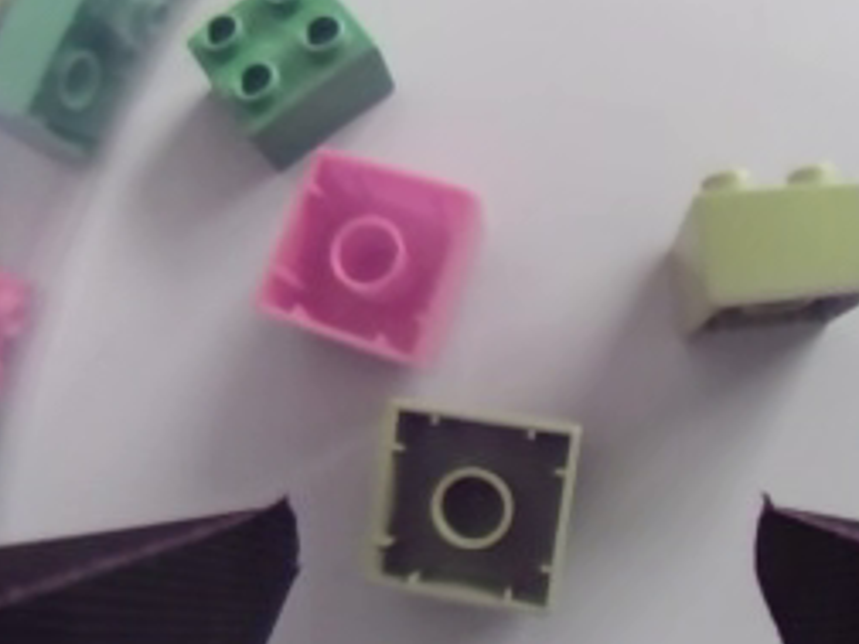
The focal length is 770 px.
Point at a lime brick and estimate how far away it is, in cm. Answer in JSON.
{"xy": [785, 250], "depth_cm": 11.9}
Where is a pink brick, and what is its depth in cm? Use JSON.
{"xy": [369, 253], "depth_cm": 13.6}
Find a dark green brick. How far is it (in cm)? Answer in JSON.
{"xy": [288, 49], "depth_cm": 14.2}
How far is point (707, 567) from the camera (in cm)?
14.0
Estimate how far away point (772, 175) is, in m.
0.15
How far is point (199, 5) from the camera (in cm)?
16.7
